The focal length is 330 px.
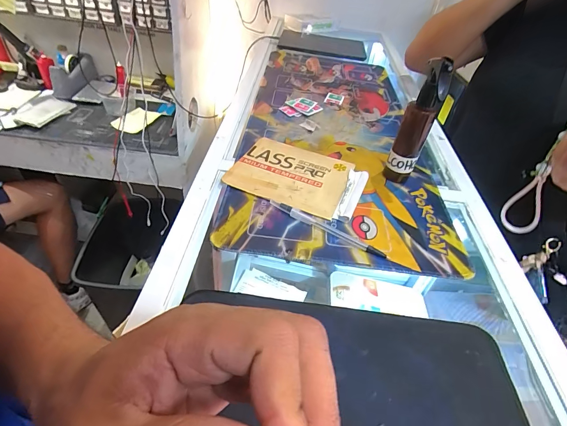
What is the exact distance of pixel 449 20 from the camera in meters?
0.636

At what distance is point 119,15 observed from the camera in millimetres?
1051

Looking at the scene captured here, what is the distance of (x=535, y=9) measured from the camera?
0.587 meters

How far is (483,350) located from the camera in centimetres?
29.9

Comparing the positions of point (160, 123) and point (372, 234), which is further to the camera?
point (160, 123)

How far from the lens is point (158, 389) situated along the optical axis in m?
0.124

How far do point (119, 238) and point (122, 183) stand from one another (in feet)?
1.248

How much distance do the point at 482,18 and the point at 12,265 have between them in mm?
787

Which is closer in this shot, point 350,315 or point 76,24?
point 350,315

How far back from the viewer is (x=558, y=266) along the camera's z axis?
0.567 metres

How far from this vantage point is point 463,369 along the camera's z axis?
28.7 cm

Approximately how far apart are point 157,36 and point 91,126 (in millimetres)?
379

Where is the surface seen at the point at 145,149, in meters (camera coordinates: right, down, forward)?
(-0.403, -0.185, 0.964)

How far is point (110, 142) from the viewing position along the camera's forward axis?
98.0cm

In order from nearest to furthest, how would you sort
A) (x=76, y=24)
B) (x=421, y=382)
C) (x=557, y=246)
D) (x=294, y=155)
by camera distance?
(x=421, y=382)
(x=294, y=155)
(x=557, y=246)
(x=76, y=24)

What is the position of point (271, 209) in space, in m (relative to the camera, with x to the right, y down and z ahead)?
(-0.015, -0.005, 0.410)

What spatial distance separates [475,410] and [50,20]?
5.273 feet

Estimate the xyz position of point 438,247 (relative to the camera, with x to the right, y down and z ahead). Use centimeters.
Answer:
(18.5, 4.1, 39.3)

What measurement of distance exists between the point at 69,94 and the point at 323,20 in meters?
0.934

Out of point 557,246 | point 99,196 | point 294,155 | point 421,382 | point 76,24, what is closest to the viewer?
point 421,382

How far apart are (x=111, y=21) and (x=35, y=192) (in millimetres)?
630

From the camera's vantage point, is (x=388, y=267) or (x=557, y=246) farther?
(x=557, y=246)

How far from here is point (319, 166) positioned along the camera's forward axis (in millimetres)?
484
